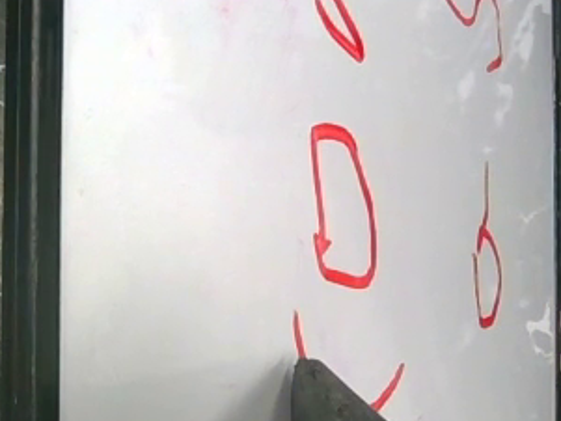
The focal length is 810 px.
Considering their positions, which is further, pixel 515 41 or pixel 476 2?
pixel 515 41

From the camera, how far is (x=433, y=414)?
0.21 m

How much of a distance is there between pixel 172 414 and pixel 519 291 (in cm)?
20.7

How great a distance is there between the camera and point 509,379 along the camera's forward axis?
0.918 ft

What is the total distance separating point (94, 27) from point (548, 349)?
0.900 feet

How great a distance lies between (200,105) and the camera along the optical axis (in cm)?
12.6

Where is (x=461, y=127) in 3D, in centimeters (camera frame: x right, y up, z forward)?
(5.1, 2.3, 24.3)

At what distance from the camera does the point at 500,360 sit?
0.27m

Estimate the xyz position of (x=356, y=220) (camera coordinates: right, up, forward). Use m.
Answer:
(0.016, -0.003, 0.174)

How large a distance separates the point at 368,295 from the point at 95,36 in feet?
0.31

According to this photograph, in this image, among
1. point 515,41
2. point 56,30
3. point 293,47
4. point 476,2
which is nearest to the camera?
point 56,30

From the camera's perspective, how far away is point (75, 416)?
0.10 m

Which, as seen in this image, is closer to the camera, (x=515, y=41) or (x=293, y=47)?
(x=293, y=47)

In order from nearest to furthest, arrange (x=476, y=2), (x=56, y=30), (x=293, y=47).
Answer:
1. (x=56, y=30)
2. (x=293, y=47)
3. (x=476, y=2)

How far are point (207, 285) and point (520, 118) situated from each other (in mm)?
209

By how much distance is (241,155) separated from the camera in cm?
13.6

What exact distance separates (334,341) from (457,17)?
12.0 cm

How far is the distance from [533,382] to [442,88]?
0.14 meters

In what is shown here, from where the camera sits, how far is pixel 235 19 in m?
0.14

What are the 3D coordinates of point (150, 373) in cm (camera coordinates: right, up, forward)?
(-1.9, -2.3, 11.1)

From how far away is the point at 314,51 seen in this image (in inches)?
6.34

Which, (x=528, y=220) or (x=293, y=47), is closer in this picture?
(x=293, y=47)

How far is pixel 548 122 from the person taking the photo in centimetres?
34.7
